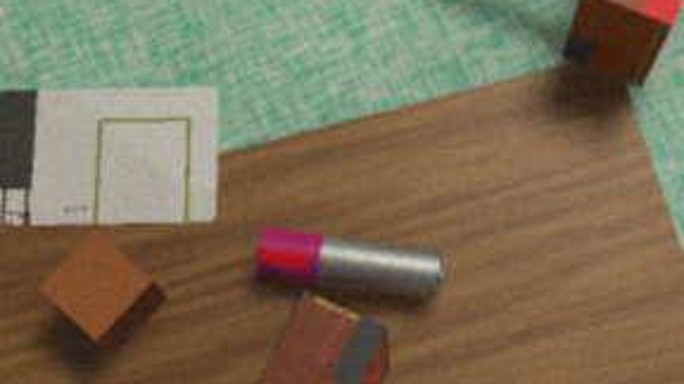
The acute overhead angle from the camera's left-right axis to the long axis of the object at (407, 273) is 9°.
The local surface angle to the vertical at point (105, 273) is 90°.
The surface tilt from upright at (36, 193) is 90°.
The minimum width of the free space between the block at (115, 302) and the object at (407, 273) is 1.3 inches.
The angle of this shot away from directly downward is 18°.
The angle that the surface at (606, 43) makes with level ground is 90°.
